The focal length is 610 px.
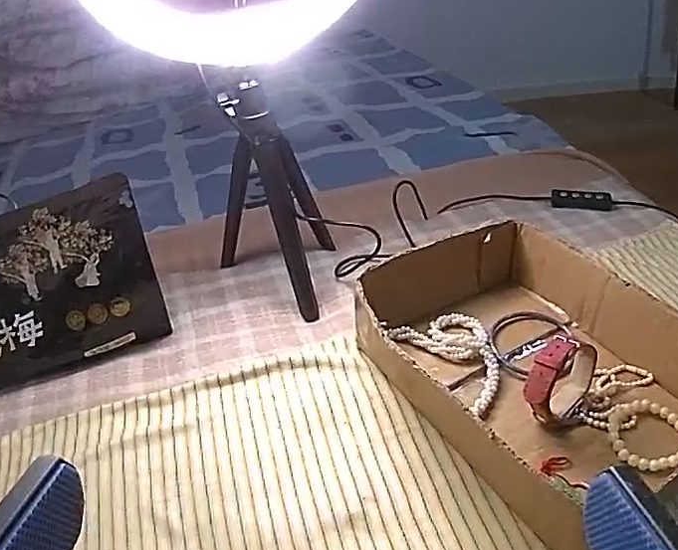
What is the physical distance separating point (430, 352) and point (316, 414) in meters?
0.099

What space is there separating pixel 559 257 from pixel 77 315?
1.290ft

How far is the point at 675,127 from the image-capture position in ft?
5.734

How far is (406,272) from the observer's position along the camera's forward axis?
1.552 feet

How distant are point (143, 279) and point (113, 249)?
1.42 inches

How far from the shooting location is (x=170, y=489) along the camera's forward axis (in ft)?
1.230

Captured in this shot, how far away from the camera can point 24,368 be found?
0.461 m

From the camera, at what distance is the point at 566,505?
277 mm

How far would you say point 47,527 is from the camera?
0.292ft

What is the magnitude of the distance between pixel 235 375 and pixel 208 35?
25.8 cm

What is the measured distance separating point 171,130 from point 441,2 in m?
1.123

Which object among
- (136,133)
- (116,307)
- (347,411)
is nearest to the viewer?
(347,411)

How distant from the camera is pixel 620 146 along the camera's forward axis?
5.394ft

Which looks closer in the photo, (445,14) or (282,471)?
(282,471)

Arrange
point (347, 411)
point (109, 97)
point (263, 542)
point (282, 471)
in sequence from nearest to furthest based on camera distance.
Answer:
point (263, 542), point (282, 471), point (347, 411), point (109, 97)

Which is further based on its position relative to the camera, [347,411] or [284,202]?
[284,202]

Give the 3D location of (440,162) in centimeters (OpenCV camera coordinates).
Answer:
(13.5, -15.0, 80.3)

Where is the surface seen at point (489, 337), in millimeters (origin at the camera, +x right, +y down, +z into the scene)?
(115, 47, 459)

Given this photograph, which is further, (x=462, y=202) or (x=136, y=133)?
(x=136, y=133)

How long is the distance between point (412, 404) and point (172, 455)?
170 millimetres

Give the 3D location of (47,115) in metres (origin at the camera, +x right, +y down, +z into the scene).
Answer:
(-0.576, -0.320, 1.095)

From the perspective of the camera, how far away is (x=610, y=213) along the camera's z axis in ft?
2.066

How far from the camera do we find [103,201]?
0.450m
